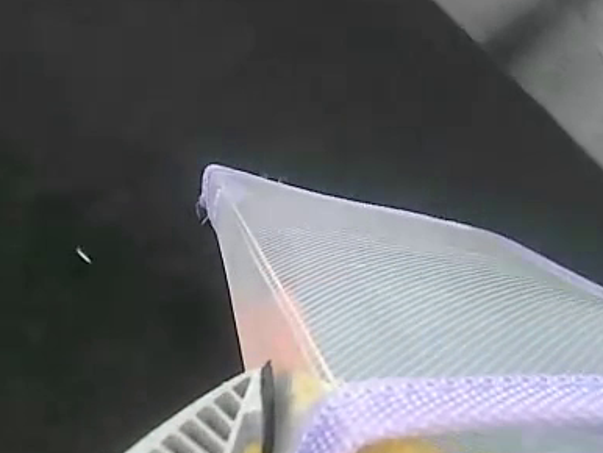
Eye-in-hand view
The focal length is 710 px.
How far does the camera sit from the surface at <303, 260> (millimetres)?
203 millimetres
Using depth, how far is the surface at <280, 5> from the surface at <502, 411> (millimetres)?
319 millimetres
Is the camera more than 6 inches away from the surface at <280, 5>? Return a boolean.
true
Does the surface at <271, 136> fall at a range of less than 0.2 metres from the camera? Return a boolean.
false
